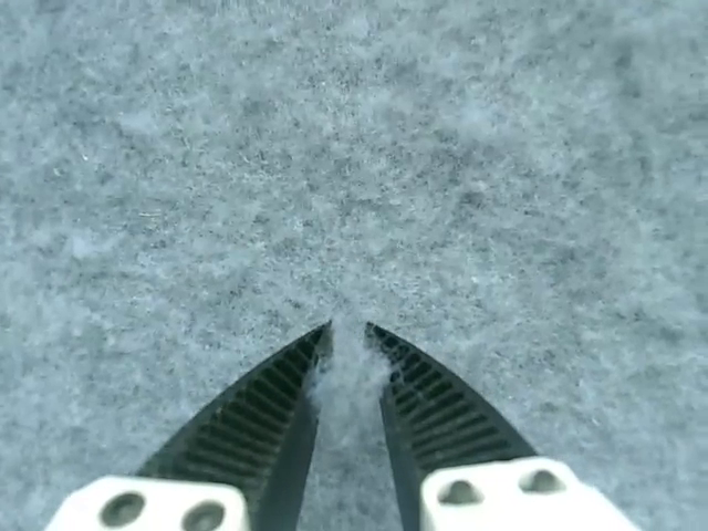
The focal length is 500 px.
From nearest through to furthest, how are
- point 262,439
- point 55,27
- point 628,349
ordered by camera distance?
point 262,439 → point 628,349 → point 55,27

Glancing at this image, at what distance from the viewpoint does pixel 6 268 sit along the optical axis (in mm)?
142

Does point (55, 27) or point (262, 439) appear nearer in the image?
point (262, 439)

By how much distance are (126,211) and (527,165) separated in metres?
0.11

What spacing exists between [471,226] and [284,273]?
5.3 centimetres

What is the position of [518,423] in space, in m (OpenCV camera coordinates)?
(0.042, 0.041, 0.129)

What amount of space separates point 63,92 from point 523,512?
0.16m

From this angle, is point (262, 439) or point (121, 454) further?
point (121, 454)

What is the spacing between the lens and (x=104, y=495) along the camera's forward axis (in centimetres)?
7.4

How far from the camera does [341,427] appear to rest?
12.9cm

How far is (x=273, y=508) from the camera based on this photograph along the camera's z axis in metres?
0.09

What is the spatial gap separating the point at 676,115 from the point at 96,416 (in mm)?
176

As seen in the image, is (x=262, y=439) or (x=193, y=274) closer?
(x=262, y=439)

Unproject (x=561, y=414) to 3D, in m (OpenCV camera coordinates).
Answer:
(0.053, 0.039, 0.129)

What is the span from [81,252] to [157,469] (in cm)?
8.2

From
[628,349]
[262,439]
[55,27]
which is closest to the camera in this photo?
[262,439]

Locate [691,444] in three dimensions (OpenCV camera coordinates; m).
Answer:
(0.085, 0.046, 0.126)

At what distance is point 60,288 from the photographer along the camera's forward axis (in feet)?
0.46

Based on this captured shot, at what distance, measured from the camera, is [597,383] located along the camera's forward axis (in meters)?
0.13

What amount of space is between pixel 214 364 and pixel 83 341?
0.123 feet

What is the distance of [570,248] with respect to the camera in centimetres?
13.2

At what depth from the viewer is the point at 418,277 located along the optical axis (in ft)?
0.44

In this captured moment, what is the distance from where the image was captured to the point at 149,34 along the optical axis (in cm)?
14.7
